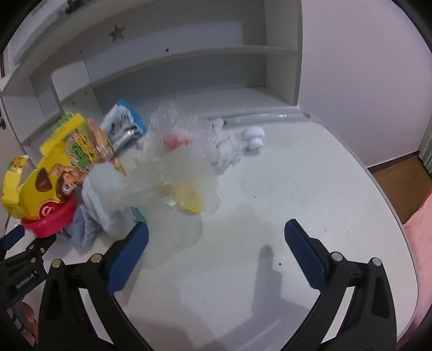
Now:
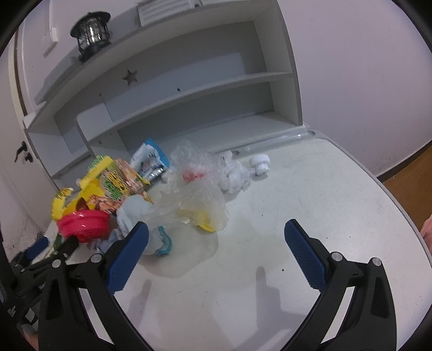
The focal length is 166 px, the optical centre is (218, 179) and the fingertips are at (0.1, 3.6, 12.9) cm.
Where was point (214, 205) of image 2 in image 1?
[204, 182]
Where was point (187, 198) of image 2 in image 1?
[172, 171]
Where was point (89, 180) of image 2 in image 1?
[54, 143]
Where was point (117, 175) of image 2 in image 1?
[88, 138]
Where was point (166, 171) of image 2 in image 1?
[143, 136]
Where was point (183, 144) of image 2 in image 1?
[166, 106]
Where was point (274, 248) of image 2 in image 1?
[268, 238]
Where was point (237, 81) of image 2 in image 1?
[232, 49]
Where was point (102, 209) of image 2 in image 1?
[66, 182]
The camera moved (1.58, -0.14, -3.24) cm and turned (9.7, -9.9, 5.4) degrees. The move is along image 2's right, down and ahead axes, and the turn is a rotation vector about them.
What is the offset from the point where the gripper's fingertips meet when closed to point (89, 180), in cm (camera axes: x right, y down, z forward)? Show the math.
Match in image 1: (54, 143)
Lens distortion: too large to triangulate
Estimated depth ≈ 16.6 cm
Right of the camera ≈ -16.6 cm
Down from the camera ≈ 0.2 cm
From the fingertips = (right, down, depth) − fingertips = (-16.6, 0.2, 16.6) − (0.1, 3.6, 12.9) = (-16.7, -3.4, 3.7) cm
Would the fingertips close on that exact spot? no
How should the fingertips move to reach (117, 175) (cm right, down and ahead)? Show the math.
Match in image 1: (88, 138)
Lens distortion: too large to triangulate
Estimated depth ≈ 19.2 cm
Right of the camera ≈ -13.4 cm
Down from the camera ≈ -0.5 cm
From the fingertips = (right, down, depth) − fingertips = (-13.4, -0.5, 19.2) − (0.1, 3.6, 12.9) = (-13.5, -4.1, 6.3) cm
Would the fingertips close on that exact spot? no
